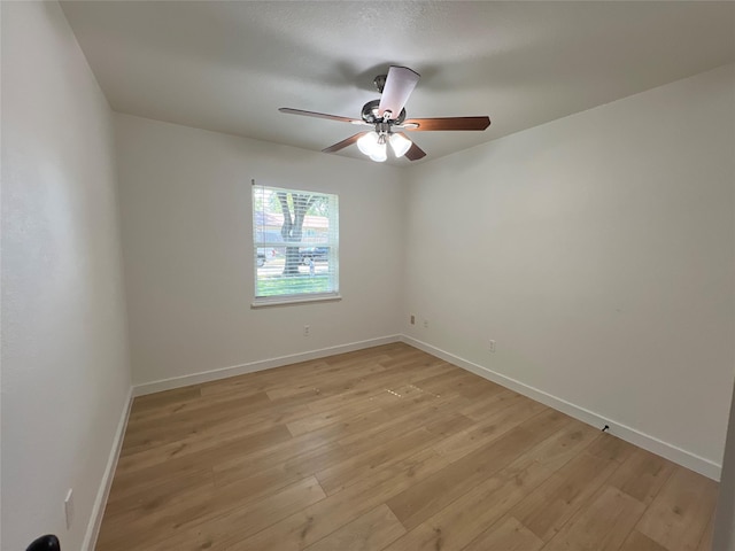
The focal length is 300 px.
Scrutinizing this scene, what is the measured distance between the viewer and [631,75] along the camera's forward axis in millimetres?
1844

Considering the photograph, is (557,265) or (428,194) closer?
(557,265)

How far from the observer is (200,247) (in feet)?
9.40

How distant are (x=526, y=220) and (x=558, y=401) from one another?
1.59 meters

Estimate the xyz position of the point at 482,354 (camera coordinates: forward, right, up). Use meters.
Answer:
(3.20, 1.23, -0.84)

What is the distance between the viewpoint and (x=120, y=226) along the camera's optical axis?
97.6 inches

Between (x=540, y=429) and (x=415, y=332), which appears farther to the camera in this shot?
(x=415, y=332)

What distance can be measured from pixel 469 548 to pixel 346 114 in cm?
283

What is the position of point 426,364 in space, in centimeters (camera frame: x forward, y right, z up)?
(351, 69, -104)

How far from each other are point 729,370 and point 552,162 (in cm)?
179

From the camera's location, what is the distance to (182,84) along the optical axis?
1994 mm

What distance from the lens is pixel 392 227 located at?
4.07 m

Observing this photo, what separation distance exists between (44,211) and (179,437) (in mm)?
1745

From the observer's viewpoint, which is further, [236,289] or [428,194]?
[428,194]

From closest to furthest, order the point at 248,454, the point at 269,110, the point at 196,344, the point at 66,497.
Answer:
the point at 66,497 → the point at 248,454 → the point at 269,110 → the point at 196,344

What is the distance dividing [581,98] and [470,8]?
1.32 m

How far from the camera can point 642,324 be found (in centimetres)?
210

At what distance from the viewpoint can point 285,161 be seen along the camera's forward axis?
10.5 ft

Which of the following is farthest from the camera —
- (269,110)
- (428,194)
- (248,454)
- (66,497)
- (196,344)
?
(428,194)

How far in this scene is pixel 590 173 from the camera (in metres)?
2.32

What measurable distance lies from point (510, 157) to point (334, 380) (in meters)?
2.76

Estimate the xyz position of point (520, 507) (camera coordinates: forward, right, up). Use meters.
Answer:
(1.61, 0.82, -1.24)

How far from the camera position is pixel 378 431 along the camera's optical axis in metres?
2.25
